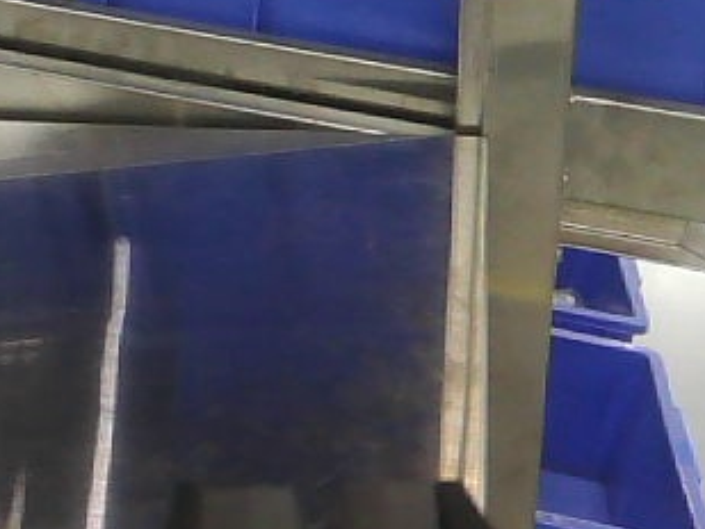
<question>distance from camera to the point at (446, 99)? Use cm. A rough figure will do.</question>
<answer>About 65 cm.</answer>
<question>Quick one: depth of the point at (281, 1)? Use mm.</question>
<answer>Around 685 mm.</answer>
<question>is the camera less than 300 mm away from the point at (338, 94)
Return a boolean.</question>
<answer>False</answer>
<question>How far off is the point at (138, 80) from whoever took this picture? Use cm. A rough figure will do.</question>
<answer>Looks like 66 cm.</answer>
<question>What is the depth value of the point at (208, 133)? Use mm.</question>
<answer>632 mm, roughly.</answer>
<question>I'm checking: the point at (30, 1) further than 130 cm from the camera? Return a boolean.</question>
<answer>False</answer>
